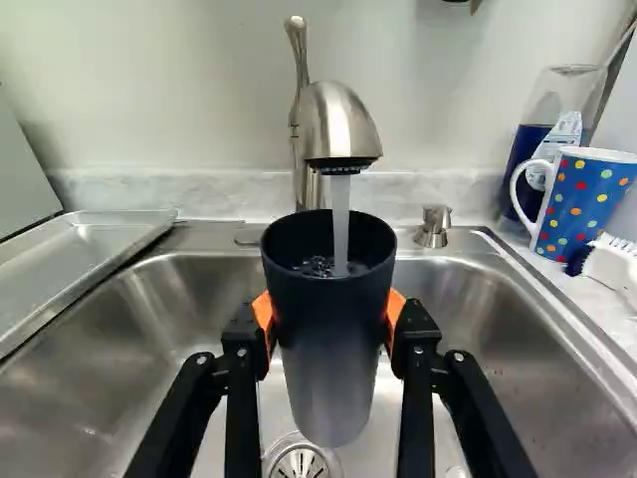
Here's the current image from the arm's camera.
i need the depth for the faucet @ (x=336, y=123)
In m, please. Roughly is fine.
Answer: 0.14 meters.
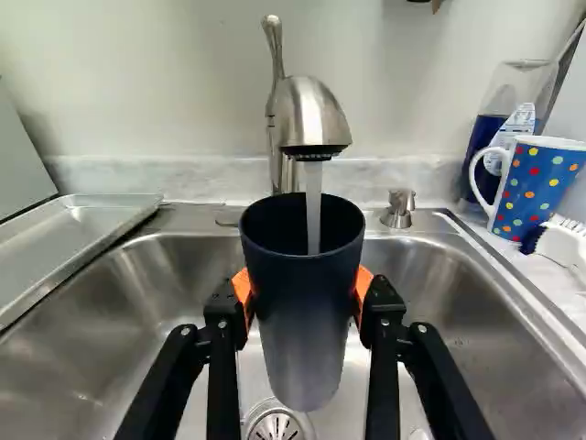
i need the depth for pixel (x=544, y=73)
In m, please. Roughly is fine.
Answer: 0.32 meters.
